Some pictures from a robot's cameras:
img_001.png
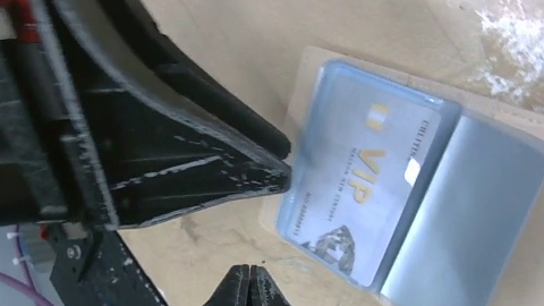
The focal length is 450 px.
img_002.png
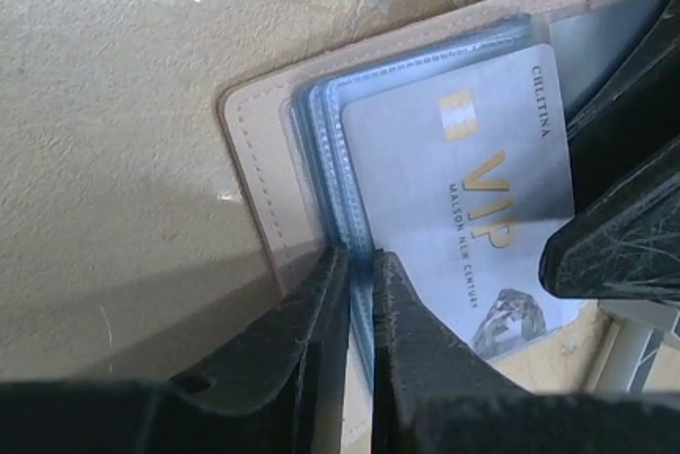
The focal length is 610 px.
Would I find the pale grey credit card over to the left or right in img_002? right
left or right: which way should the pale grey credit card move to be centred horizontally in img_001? left
